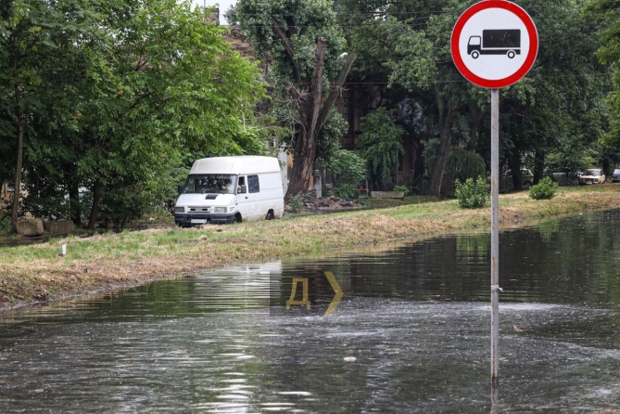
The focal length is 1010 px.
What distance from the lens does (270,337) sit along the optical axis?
33.5ft

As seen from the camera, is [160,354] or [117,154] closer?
[160,354]

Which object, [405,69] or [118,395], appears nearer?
[118,395]

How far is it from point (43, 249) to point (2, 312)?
847 centimetres

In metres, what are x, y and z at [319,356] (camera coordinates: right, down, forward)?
(0.08, 1.34, 9.01)

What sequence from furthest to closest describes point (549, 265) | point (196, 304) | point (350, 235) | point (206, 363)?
1. point (350, 235)
2. point (549, 265)
3. point (196, 304)
4. point (206, 363)

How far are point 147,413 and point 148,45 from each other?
28.2 m

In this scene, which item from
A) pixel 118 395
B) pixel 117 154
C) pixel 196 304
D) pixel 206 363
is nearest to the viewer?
pixel 118 395

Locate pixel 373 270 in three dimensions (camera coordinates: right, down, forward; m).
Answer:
(1.13, 1.12, 17.77)

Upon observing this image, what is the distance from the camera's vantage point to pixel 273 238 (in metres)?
23.9

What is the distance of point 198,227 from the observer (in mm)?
29528

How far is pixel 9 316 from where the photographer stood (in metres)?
12.3

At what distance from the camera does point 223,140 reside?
35.9 m

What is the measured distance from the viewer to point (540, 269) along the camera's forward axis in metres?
17.4

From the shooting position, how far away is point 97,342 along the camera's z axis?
10.0m

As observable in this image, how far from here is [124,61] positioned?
1352 inches

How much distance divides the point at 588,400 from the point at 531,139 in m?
58.6

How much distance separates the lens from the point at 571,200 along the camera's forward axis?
44.3 metres

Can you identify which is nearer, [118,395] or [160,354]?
[118,395]

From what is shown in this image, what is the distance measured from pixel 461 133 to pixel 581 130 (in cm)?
781

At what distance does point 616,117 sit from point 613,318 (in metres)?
40.7

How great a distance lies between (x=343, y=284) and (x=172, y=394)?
8.14 metres

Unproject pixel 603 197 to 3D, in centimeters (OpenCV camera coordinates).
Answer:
(1391, -46, 4767)
